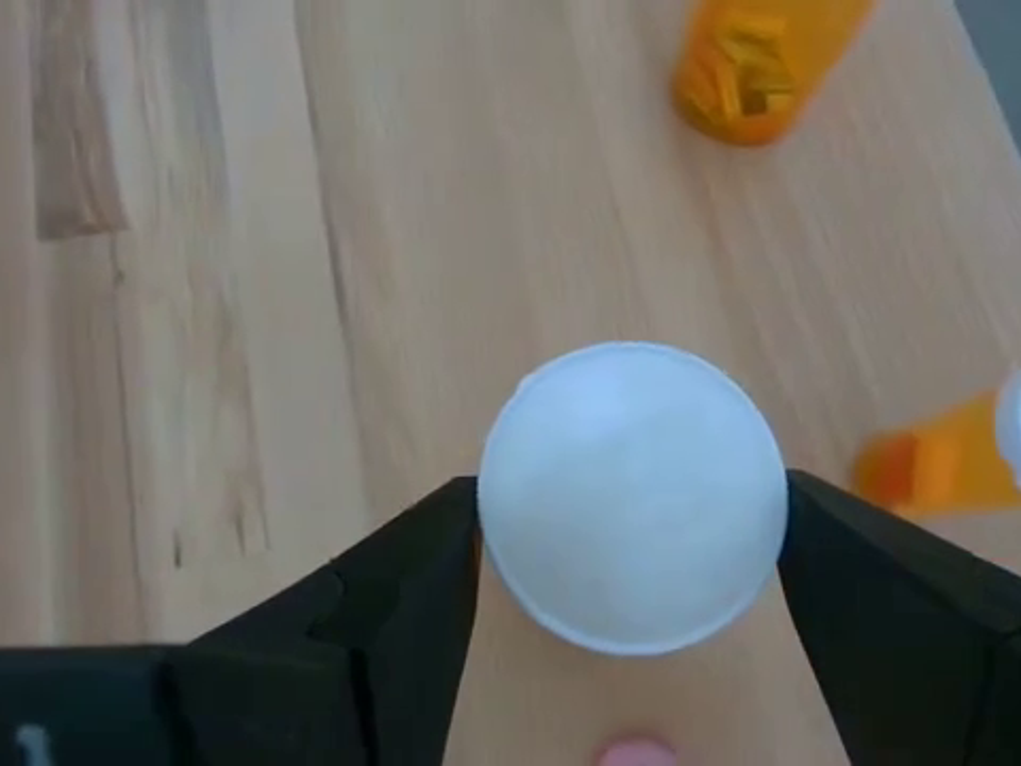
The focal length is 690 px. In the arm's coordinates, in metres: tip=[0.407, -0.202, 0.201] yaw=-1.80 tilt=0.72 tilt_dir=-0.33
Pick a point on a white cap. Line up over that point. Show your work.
White cap: at (632, 494)
Spot straight below the gripper: (630, 504)
Error right in the picture ≈ -0.002 m
Error up in the picture ≈ -0.001 m
Picture right, in the arm's axes = (cos(yaw), sin(yaw)) = (cos(-1.80), sin(-1.80)) = (-0.227, -0.974)
Picture up, in the arm's axes = (-sin(yaw), cos(yaw)) = (0.974, -0.227)
Move = error right × picture right + error up × picture up = -0.002 × (-0.227, -0.974) + (-0.001) × (0.974, -0.227) = (-0.001, 0.002) m
Goal = tip + move = (0.407, -0.202) + (-0.001, 0.002) = (0.406, -0.200) m
Length of the move = √((-0.001)² + 0.002²) = 0.002 m
Lined up to begin with (within 0.02 m)? 0.002 < 0.02, so yes
